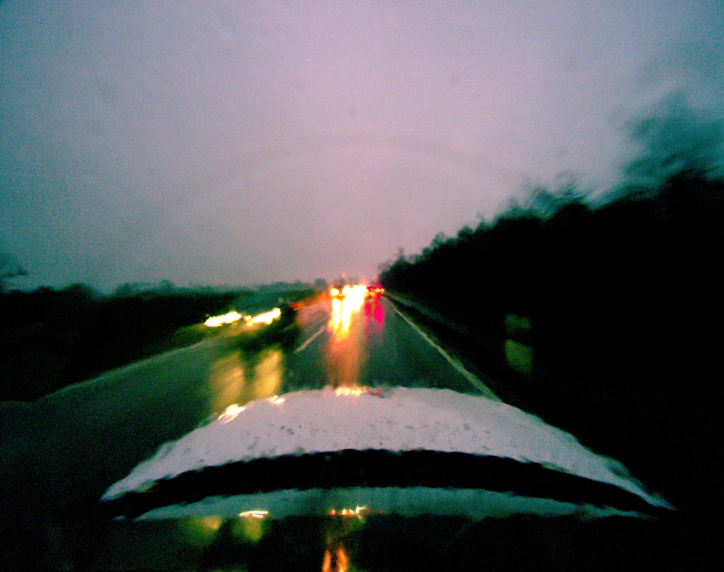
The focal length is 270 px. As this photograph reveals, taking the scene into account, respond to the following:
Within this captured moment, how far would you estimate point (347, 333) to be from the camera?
8.56 meters

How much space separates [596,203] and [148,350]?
16.7 metres

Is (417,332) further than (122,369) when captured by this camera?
Yes

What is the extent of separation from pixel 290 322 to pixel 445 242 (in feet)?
84.2

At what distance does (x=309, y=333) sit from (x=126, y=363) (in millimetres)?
4423

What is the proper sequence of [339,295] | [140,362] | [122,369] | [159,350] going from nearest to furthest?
[122,369]
[140,362]
[159,350]
[339,295]

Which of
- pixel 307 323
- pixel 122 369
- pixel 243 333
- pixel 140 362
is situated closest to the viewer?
pixel 122 369

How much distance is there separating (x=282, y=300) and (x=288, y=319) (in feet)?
6.02

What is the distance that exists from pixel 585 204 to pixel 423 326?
9.28 m

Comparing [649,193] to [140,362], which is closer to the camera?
[140,362]

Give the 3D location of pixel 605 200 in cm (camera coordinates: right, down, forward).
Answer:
(903, -315, 1027)

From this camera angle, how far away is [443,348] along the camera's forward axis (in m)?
6.62

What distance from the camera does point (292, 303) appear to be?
405 inches

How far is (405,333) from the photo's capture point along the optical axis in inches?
343

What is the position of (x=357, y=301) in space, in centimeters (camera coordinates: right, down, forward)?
(-88, 153, 2476)

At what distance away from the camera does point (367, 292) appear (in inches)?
980

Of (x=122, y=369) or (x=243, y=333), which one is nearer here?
(x=122, y=369)

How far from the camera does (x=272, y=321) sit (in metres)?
9.09

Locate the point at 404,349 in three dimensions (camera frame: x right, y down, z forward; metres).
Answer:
(0.89, 1.53, 6.48)

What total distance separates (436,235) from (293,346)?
29.2m

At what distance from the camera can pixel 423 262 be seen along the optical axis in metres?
37.2

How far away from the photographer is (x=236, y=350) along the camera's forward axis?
8783 millimetres

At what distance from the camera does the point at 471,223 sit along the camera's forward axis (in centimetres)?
2472
